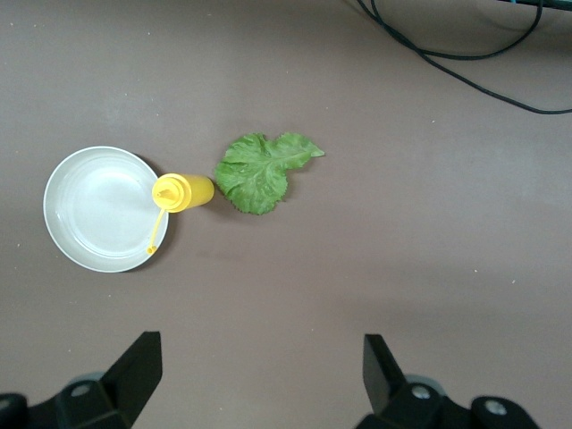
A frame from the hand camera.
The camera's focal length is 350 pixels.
1. How distant is the leaf @ [251, 172] from the gripper fingertips?
39.8 centimetres
